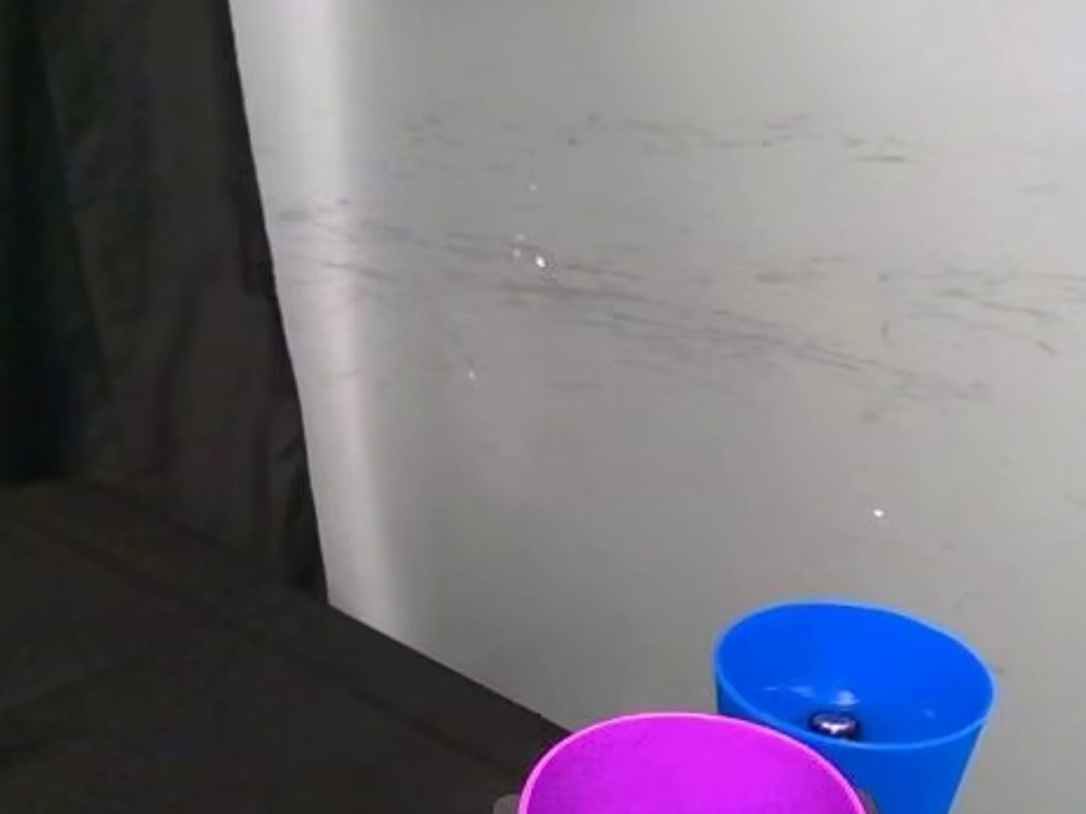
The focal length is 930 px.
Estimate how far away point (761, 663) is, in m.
0.24
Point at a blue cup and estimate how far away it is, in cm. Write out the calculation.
Pixel: (810, 667)
Edges: (766, 608), (959, 783)
Span in pixels = √((959 - 766)² + (783 - 608)²) = 261 px
Actual span ≈ 6.2 cm
Distance from the camera = focal length · actual span / span in pixels = 930 · 6.2 / 261 = 22.1 cm
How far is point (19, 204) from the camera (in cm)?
70.1
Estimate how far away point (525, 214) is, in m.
0.76
